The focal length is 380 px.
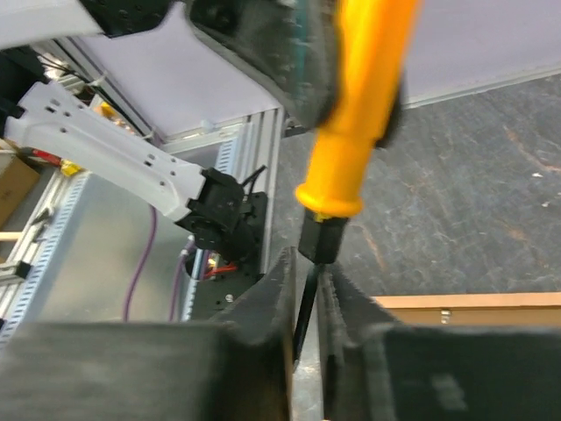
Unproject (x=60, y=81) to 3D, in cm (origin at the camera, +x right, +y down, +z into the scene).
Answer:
(-40.5, -23.9, 73.2)

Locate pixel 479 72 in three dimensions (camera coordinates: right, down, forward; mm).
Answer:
(337, -233, 612)

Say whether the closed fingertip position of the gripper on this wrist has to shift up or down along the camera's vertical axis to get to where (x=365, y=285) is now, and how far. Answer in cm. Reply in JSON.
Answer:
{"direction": "down", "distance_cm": 8.0}

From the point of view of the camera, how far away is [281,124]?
0.728 metres

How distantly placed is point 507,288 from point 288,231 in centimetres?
30.6

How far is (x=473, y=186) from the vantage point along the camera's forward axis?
1.644ft

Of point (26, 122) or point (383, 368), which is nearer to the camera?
point (383, 368)

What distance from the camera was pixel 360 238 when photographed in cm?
52.7

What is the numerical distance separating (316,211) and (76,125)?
380mm

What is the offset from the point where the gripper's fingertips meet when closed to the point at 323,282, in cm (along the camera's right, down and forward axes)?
(0.1, 0.3, -4.5)

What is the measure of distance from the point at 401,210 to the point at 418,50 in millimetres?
287

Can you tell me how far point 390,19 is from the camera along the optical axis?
0.083 meters

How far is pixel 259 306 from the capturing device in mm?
87

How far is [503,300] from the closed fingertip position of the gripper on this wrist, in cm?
34.4

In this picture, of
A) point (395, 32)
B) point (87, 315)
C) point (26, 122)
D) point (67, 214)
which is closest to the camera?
point (395, 32)

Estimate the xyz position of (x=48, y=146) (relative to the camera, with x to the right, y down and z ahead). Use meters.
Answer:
(-0.233, -0.064, 0.401)

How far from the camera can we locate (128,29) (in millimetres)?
256

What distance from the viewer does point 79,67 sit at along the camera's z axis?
71.5cm

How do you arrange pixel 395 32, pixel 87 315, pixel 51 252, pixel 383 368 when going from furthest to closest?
pixel 51 252 → pixel 87 315 → pixel 395 32 → pixel 383 368

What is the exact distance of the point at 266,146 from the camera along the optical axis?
2.330ft

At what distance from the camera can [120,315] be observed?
61.5 centimetres

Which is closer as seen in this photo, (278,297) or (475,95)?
(278,297)

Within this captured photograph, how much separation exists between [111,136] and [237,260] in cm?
24.0

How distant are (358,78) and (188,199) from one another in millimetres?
394

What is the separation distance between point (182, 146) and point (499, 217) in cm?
61.1

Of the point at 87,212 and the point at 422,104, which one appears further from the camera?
the point at 87,212

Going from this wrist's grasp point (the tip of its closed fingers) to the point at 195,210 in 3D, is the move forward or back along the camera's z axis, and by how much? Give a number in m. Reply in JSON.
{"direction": "forward", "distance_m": 0.311}
